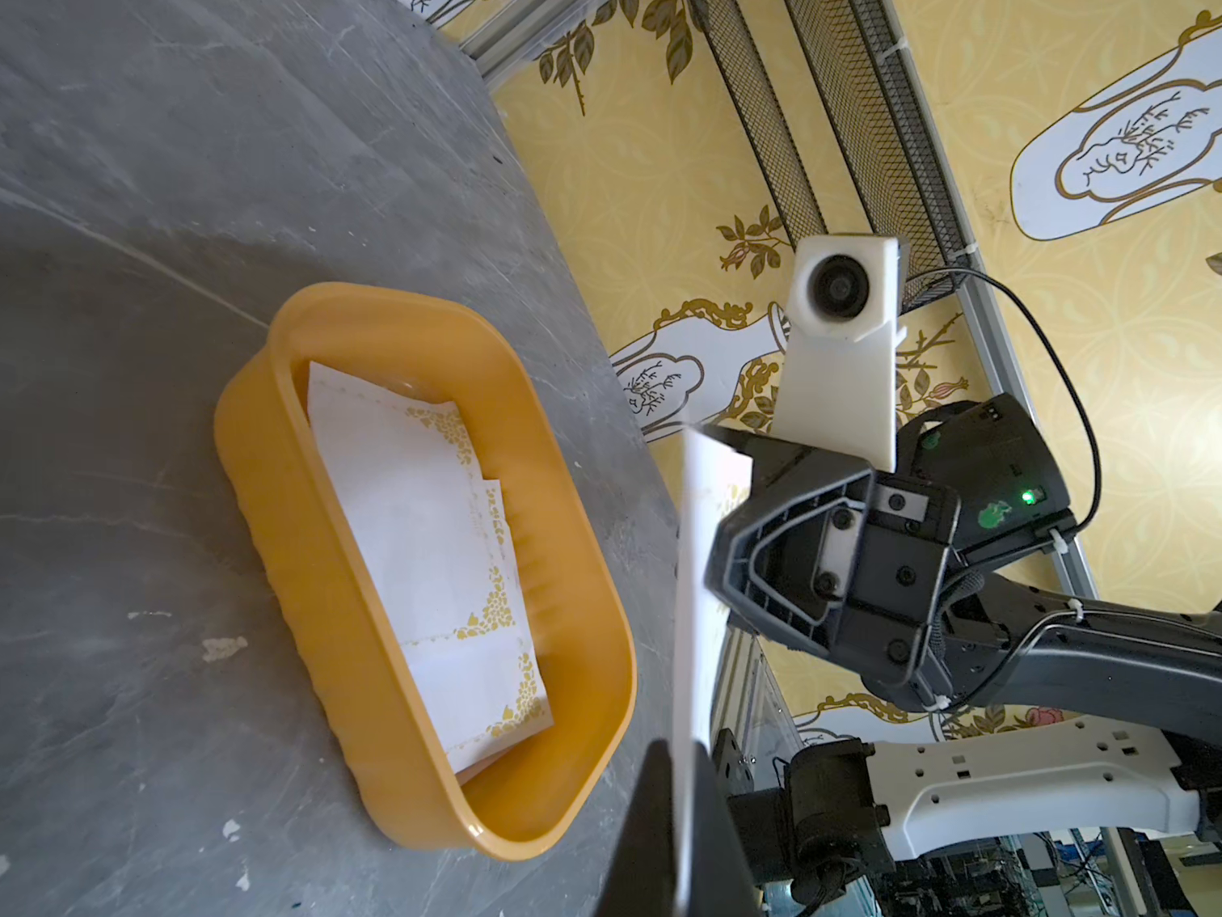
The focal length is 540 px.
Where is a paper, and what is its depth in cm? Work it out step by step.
Location: (417, 500)
Opposite edges: (376, 386), (520, 740)
Apparent span = √((520 - 376)² + (740 - 386)²) = 382 px
Physical span ≈ 19.7 cm
Depth = focal length · physical span / apparent span = 540 · 19.7 / 382 = 27.8 cm
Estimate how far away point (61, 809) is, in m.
0.155
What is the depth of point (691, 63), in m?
0.619
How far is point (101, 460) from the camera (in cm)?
19.0
